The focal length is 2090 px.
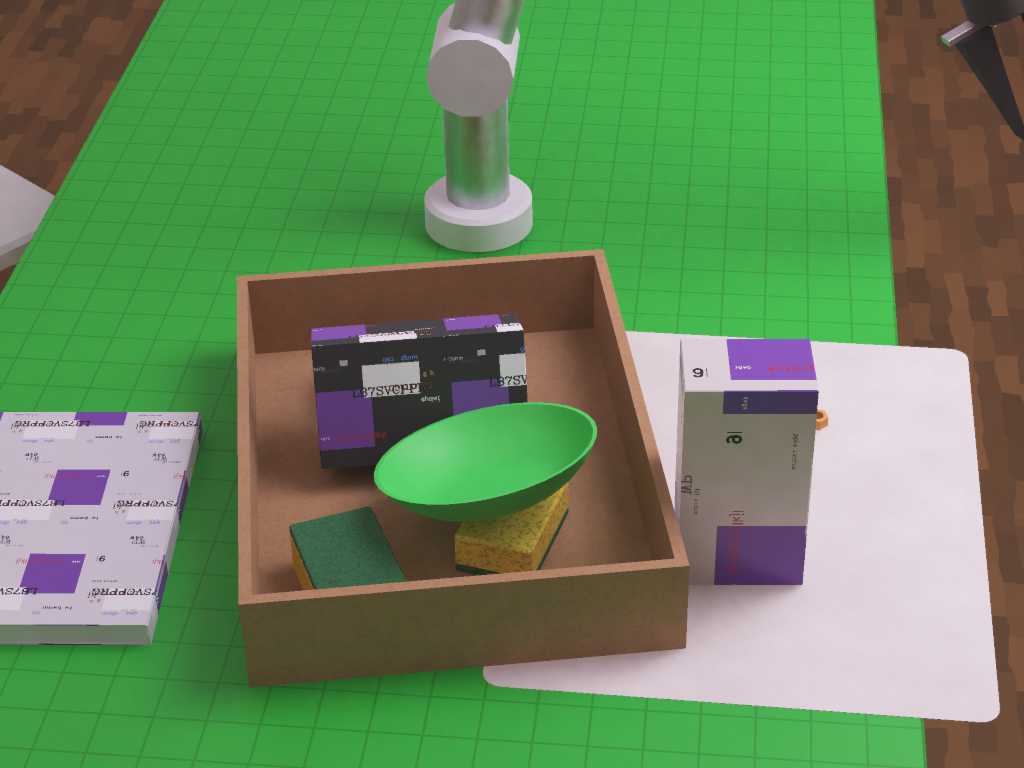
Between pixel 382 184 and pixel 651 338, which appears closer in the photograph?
pixel 651 338

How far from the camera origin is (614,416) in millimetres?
1656

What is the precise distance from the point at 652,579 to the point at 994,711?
9.53 inches

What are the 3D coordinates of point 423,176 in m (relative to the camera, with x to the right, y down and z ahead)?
(-0.083, -0.195, 1.972)

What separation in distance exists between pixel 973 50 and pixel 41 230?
0.839 m

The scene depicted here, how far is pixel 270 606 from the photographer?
138.0cm

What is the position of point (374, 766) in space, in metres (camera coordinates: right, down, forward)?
(-0.089, 0.248, 1.359)

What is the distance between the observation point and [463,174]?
1835mm

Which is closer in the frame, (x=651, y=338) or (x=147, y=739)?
(x=147, y=739)

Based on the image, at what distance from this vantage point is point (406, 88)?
2.116 meters

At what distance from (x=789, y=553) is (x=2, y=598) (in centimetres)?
55.4

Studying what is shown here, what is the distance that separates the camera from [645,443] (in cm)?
150.9

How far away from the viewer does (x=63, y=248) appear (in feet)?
6.168

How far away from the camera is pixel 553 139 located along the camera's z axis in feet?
6.644

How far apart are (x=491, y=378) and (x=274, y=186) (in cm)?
48.2

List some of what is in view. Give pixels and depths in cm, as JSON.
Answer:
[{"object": "bowl", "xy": [487, 461], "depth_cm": 155.1}]

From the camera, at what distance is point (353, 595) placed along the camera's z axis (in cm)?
138.2

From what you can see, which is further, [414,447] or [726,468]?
[414,447]
